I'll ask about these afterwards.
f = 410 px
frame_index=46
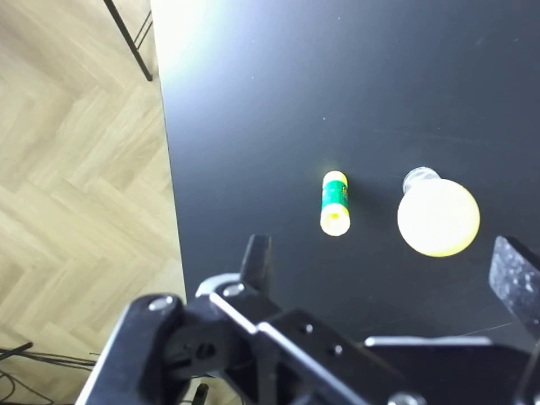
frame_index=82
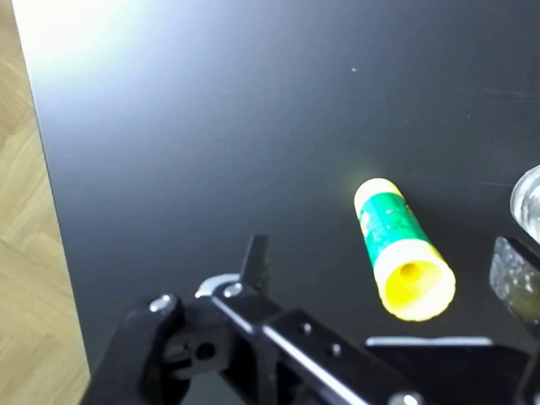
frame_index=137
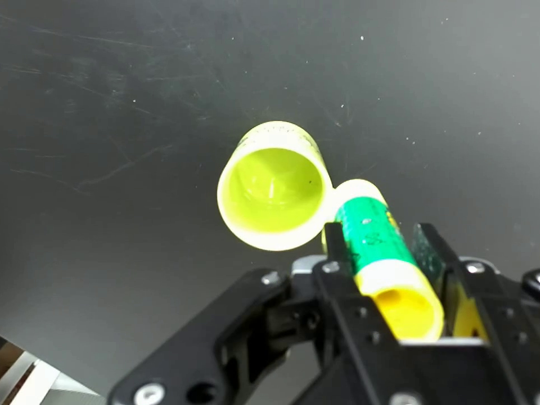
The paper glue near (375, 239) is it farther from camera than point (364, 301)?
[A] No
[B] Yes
B
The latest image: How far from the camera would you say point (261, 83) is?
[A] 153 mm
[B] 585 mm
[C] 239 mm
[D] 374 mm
D
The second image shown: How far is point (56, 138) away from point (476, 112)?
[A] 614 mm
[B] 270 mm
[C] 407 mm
B
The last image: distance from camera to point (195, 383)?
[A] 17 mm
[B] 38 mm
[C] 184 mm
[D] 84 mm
D
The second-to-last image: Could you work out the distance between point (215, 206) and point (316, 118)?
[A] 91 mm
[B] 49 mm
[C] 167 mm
A
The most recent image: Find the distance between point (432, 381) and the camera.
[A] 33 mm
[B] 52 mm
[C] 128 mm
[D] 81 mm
D
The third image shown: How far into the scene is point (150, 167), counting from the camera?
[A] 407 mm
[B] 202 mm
A
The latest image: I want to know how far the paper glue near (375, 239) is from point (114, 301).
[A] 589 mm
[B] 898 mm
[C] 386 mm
C
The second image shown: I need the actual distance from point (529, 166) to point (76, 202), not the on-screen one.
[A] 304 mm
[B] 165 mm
A
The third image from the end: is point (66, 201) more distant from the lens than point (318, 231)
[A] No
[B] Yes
B
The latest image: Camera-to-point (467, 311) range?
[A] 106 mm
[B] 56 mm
A
